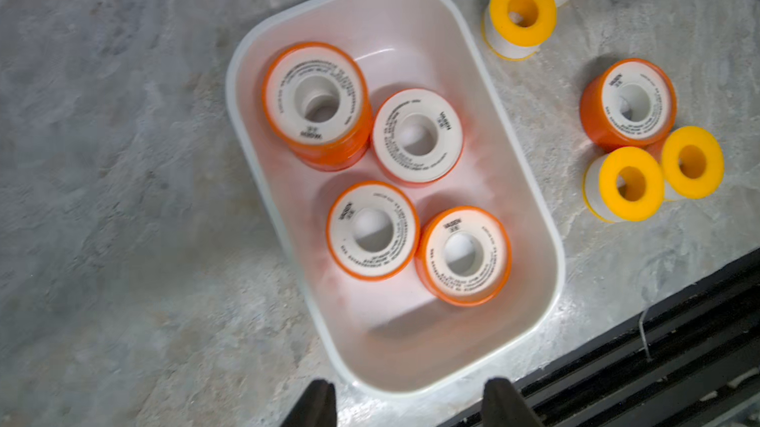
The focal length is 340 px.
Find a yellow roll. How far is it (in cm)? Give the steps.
Pixel: (690, 157)
Opposite edges: (676, 129), (702, 197)
Size in pixels = sqrt((702 - 676)^2 + (197 - 129)^2) = 73 px
Physical size: about 5.7 cm
Distance = focal length * physical size / size in pixels = 340 * 5.7 / 73 = 26.5 cm
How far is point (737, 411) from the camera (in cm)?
28.4
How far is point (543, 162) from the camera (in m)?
0.291
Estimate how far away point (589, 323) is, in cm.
28.3
